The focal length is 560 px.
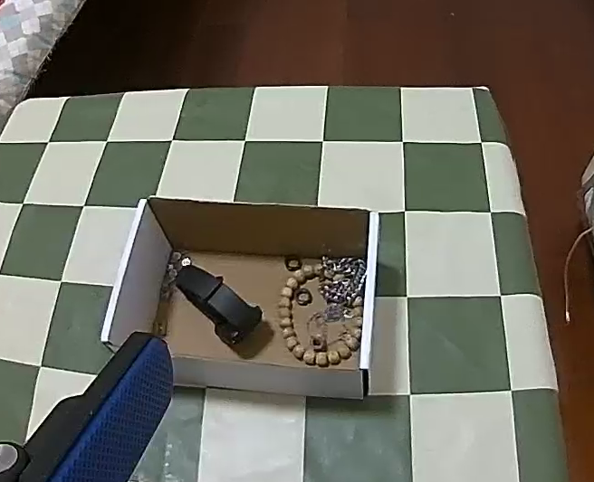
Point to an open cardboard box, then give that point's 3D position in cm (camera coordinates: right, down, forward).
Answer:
[129,284], at (-12.5, 3.4, 40.1)

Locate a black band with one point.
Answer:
(219, 305)

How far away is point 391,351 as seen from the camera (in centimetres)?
41.7

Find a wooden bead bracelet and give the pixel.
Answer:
(312,320)

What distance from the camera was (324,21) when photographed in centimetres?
132.1

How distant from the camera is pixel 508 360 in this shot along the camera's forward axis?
40.0 centimetres

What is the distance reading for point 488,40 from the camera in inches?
48.93

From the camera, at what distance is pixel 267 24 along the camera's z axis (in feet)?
4.367

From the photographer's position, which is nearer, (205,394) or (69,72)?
(205,394)

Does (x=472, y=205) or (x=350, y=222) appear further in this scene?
(x=472, y=205)

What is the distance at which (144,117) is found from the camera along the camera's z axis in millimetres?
572

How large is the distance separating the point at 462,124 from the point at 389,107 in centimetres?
7.5

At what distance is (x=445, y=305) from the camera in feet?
1.414

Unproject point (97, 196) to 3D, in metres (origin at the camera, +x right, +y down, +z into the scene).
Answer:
(-0.197, -0.039, 0.523)

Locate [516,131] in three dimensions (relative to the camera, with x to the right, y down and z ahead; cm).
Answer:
(45.5, -22.6, 108.6)

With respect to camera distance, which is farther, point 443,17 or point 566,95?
point 443,17

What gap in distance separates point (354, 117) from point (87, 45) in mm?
1107

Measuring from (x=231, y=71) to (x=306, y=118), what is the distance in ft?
2.530

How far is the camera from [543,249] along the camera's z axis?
938 millimetres

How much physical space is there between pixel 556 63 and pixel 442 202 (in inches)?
36.94
